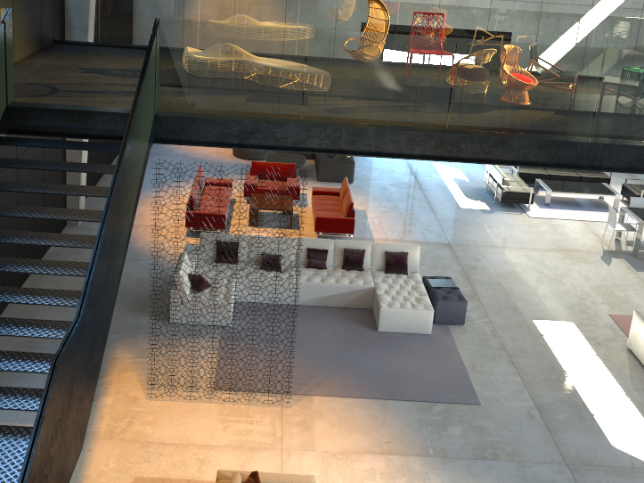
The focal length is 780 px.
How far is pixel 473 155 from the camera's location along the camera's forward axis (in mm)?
9480

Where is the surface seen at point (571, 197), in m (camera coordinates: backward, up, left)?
(-20.02, 1.14, -6.28)

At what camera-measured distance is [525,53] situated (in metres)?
21.4

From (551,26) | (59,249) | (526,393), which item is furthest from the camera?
(551,26)

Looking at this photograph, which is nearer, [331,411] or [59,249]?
[331,411]

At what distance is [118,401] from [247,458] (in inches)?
78.0

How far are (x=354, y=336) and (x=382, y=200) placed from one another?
666 cm

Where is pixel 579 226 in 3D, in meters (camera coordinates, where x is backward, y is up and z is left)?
(-18.07, 0.36, -5.82)

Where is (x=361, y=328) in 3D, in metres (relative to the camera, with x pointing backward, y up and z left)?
(-12.75, -1.36, -0.62)

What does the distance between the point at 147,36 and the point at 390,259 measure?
19402 millimetres

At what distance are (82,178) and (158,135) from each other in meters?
6.75

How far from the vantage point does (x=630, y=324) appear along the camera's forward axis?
13.7 m

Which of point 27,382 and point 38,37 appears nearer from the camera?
point 27,382

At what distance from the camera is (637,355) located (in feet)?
41.4

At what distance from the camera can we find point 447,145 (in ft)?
30.9

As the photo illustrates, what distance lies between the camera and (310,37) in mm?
25504

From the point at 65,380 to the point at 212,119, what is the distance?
4201 mm

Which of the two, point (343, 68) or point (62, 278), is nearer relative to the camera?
point (62, 278)

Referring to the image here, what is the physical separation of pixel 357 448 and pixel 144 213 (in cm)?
846

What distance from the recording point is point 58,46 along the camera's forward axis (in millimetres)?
13145

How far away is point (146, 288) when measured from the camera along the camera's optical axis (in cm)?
1341

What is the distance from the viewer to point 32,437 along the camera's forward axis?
205 inches

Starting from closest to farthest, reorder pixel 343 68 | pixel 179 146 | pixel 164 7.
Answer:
pixel 343 68 < pixel 179 146 < pixel 164 7
